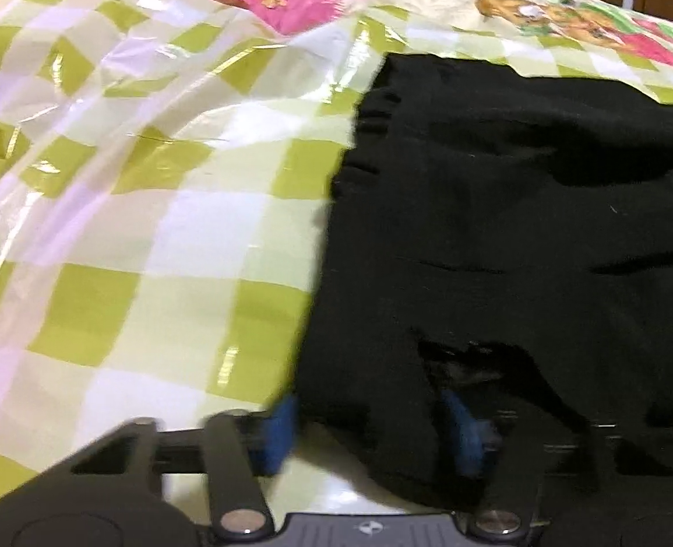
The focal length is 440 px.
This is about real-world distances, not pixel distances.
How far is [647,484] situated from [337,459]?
3.98 inches

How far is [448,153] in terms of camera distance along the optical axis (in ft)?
0.729

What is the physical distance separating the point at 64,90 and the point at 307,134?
245 millimetres

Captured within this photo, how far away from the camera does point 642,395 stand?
0.418ft

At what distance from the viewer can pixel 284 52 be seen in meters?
0.314

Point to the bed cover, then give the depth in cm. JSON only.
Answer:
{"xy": [104, 212], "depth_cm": 23.2}

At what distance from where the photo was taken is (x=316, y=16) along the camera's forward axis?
1.677ft

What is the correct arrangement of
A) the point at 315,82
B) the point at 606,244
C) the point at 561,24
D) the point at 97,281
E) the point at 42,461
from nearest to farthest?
the point at 42,461, the point at 606,244, the point at 97,281, the point at 315,82, the point at 561,24

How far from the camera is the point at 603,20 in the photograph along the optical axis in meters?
0.575

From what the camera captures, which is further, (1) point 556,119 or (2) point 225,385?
(1) point 556,119

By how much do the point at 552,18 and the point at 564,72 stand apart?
31.5 centimetres

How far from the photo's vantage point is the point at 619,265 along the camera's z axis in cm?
17.2

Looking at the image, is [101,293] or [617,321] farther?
[101,293]

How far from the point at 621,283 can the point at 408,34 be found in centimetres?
34.5

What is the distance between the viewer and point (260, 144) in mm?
267

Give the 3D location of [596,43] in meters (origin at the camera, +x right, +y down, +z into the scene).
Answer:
(0.360, -0.335, 0.479)

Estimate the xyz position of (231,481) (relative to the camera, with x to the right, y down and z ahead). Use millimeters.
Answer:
(-20, 38, 72)

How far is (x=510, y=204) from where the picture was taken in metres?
0.203
